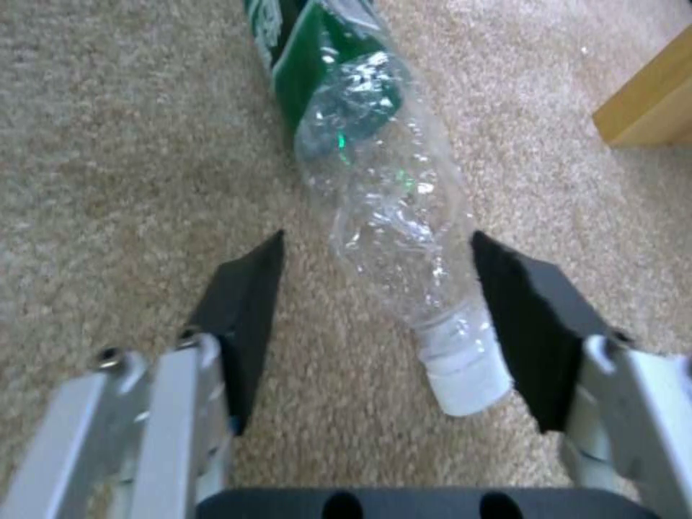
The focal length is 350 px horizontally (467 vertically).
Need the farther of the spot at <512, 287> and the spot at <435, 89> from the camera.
spot at <435, 89>

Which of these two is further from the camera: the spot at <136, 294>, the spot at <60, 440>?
spot at <136, 294>

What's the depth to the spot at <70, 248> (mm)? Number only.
105

